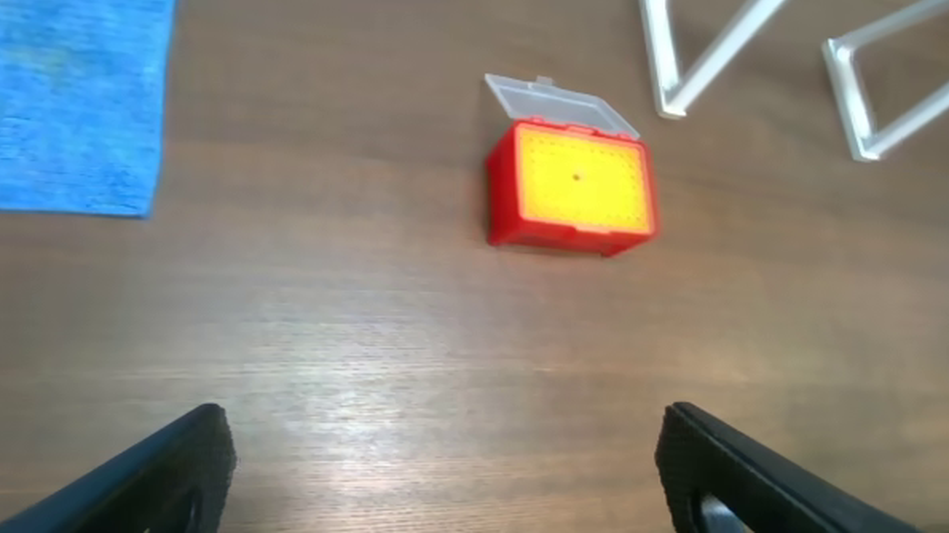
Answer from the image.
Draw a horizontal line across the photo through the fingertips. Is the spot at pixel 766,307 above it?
Yes.
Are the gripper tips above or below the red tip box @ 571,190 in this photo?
Below.
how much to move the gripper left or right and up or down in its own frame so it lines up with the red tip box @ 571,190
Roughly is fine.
0.09 metres to the right and 0.06 metres down.
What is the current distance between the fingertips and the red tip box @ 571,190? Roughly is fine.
0.33 metres.
